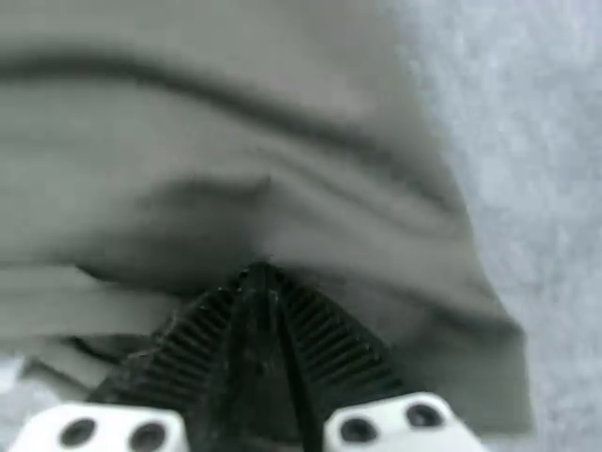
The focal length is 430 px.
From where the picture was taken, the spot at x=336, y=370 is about 4 in away.
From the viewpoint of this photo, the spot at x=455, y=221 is 5 in away.
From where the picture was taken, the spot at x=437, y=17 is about 4 in away.
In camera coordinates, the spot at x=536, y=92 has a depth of 4 in.
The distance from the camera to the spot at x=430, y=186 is 5 in.
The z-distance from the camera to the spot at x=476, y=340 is 6 in.
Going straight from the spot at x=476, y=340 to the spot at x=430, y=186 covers 2 in.
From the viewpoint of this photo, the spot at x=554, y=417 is 7 in away.
